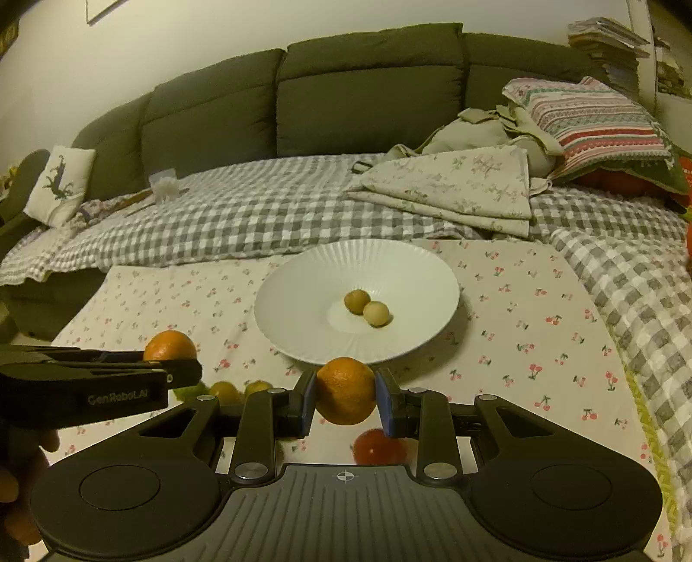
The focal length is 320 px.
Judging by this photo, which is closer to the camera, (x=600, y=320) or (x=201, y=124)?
(x=600, y=320)

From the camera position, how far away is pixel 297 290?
14.71 inches

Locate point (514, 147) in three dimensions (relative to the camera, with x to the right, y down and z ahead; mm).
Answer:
(307, -278, 489)

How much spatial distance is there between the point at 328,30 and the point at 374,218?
0.954m

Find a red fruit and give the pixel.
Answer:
(379, 445)

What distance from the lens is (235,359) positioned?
1.069ft

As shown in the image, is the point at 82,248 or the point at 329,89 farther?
the point at 329,89

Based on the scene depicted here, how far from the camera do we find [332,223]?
0.483m

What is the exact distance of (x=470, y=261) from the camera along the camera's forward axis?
0.397 metres

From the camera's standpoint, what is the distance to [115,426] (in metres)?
0.258

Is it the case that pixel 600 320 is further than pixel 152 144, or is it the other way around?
pixel 152 144

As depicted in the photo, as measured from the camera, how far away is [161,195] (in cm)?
67.9

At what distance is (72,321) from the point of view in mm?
431

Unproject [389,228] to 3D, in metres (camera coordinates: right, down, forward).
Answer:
(0.062, -0.102, 0.461)

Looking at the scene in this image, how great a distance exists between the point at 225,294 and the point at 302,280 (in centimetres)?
12.7

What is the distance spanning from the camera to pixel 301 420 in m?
0.093

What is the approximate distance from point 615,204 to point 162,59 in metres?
1.655

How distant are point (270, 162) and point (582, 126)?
2.632 feet
